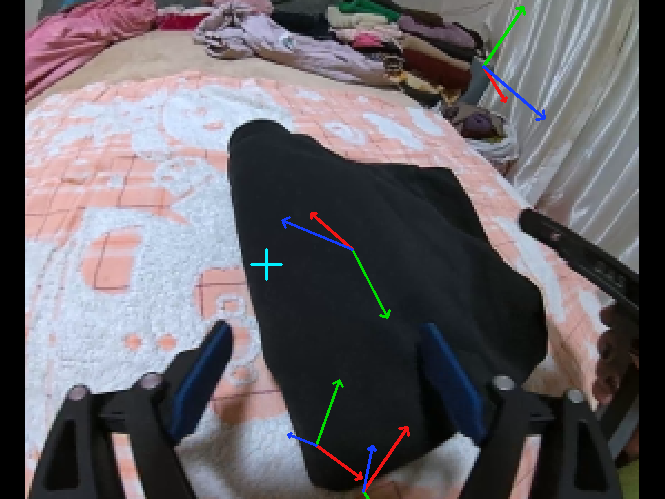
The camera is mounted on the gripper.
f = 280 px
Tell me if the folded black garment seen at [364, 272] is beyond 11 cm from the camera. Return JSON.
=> {"answer": true}
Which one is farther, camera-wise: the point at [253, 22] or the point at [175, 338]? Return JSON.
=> {"answer": "point at [253, 22]"}
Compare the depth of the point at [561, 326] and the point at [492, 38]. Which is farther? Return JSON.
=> {"answer": "point at [492, 38]"}
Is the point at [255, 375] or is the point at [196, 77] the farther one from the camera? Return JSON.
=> {"answer": "point at [196, 77]"}
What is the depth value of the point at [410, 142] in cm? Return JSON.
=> {"answer_cm": 44.8}
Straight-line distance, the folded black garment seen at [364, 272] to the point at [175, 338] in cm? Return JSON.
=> {"answer_cm": 11.4}
